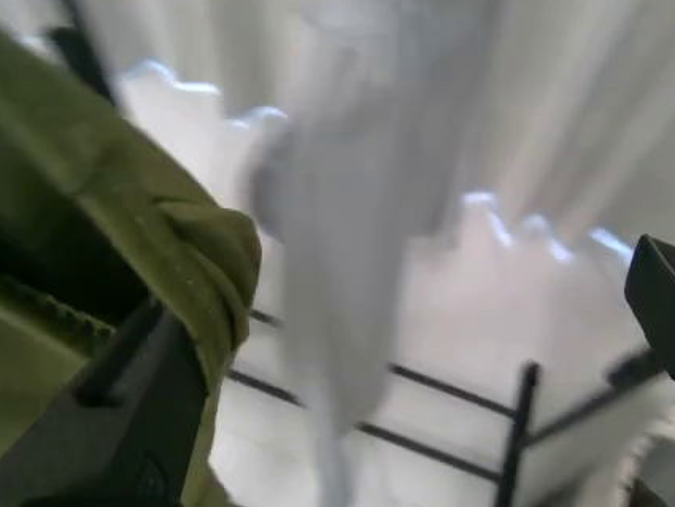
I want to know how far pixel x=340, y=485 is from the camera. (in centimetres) ~102.7 cm
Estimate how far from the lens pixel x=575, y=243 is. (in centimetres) ~129.5 cm
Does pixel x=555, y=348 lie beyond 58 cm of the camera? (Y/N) Y
